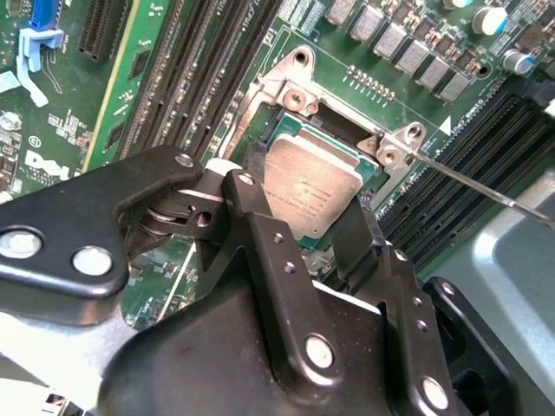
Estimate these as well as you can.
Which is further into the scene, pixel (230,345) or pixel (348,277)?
That would be pixel (348,277).
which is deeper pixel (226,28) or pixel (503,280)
Pixel (503,280) is the more distant one.
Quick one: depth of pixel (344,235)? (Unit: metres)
Looks like 0.142 m.
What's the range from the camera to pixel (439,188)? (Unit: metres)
It's 0.155 m away.
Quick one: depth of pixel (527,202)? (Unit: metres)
0.158 m or so.
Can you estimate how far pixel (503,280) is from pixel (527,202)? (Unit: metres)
About 0.039 m apart.
